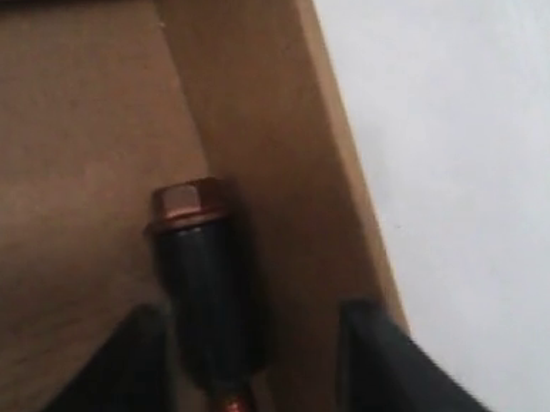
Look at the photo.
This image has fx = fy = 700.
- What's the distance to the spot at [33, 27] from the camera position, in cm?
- 15.3 cm or so.
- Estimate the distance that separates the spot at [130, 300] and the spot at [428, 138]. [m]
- Approximately 0.101 m.
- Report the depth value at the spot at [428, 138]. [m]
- Maybe 0.208 m.
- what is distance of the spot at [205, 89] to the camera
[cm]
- I'd estimate 15.9 cm.
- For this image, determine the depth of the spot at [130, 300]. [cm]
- It's about 15.9 cm away.
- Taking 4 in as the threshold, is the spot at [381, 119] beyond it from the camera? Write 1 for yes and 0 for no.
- 1
